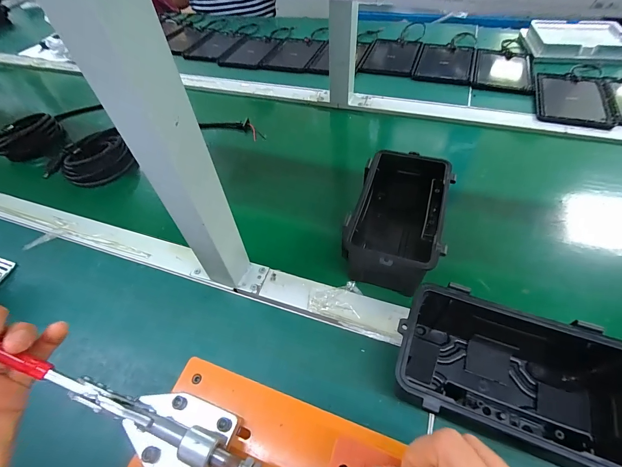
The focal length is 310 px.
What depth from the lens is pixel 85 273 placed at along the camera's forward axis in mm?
423

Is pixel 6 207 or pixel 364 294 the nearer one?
pixel 364 294

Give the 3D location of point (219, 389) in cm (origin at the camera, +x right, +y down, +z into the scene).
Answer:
(-7.5, 12.8, 25.7)

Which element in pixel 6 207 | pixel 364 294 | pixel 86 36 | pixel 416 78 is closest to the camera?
pixel 86 36

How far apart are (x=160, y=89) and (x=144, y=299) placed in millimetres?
288

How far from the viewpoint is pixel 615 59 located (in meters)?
0.652

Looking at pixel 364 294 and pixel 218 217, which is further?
pixel 364 294

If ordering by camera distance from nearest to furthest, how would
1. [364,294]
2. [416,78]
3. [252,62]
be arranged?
[364,294]
[416,78]
[252,62]

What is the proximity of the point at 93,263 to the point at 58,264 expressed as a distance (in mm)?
52

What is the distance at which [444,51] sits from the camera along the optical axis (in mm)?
714

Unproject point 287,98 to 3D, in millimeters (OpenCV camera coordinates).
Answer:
(-49, -287, 665)

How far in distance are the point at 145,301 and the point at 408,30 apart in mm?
860

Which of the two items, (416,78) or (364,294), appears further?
(416,78)

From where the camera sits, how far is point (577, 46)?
0.650m

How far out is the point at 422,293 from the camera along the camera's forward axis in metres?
0.289

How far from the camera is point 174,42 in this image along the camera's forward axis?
2.820 feet

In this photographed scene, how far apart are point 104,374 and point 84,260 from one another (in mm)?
174

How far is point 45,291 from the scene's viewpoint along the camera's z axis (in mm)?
416

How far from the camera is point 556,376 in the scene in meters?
0.310

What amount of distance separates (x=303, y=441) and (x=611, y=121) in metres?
0.683

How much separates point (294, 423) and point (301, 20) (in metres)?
0.990

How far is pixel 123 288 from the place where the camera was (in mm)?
411

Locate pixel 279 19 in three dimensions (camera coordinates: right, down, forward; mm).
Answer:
(-90, -619, 905)
